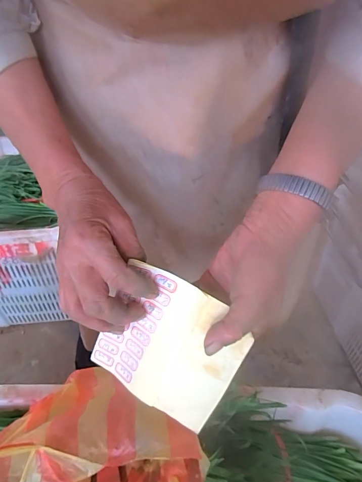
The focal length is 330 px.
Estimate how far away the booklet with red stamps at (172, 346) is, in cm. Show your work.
Opposite edges: (98, 333), (218, 403)
Actual size: about 12.2 cm
Apparent size = sqrt((218 - 98)^2 + (403 - 333)^2) = 139 px
Distance = focal length * actual size / apparent size = 330 * 12.2 / 139 = 29.0 cm
